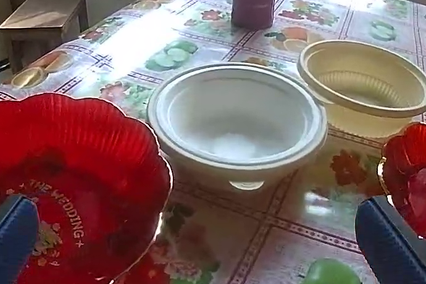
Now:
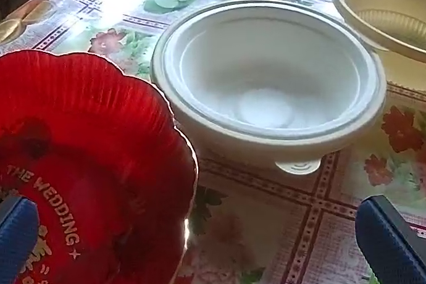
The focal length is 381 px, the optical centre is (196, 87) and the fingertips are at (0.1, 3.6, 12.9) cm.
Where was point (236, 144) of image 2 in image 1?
[205, 169]
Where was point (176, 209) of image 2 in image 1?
[155, 209]
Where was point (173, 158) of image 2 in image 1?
[156, 178]
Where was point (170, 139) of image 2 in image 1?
[155, 164]
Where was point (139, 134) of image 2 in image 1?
[132, 160]
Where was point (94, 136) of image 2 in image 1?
[99, 162]
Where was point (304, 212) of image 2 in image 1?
[256, 225]
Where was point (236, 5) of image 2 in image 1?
[217, 67]
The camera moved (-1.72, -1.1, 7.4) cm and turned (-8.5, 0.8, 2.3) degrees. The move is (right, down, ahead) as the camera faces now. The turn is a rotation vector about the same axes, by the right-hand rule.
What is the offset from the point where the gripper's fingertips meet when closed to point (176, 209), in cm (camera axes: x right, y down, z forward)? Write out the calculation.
Match in image 1: (155, 209)
Lens distortion: small
Corrected for the turn = (155, 209) rotated by (8.5, -0.8, -2.3) degrees = (155, 151)
Disparity in y = 151 - 209 = -58 px
Pixels from centre = 151 - 87 = 64 px
Depth = (focal length · move down - pixels from centre · move ahead) / disparity = (381 · (-1.1) - 64 · 7.4) / (-58) = (-419.1 - 473.6) / (-58) = -892.7 / (-58) = 15.4 cm
Right of the camera ≈ -0.8 cm
Down from the camera ≈ 5.1 cm
Offset = (right, down, depth) - fingertips = (-0.8, 5.1, 15.4) - (0.1, 3.6, 12.9) = (-0.9, 1.5, 2.5) cm
Between the fingers? no
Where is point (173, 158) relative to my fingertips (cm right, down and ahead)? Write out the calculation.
Match in image 1: (156, 178)
Lens distortion: small
Corrected for the turn = (156, 178) rotated by (8.5, -0.8, -2.3) degrees = (154, 122)
Disparity in y = 122 - 158 = -36 px
Pixels from centre = 122 - 87 = 35 px
Depth = (focal length · move down - pixels from centre · move ahead) / disparity = (381 · (-1.1) - 35 · 7.4) / (-36) = (-419.1 - 259) / (-36) = -678.1 / (-36) = 18.8 cm
Right of the camera = (x - centre x) · depth / focal length = (173 - 196) · 18.8 / 381 = -1.1 cm
Down from the camera = (y - centre y) · depth / focal length = (158 - 87) · 18.8 / 381 = 3.5 cm
Offset = (right, down, depth) - fingertips = (-1.1, 3.5, 18.8) - (0.1, 3.6, 12.9) = (-1.2, -0.1, 5.9) cm
Between the fingers? no
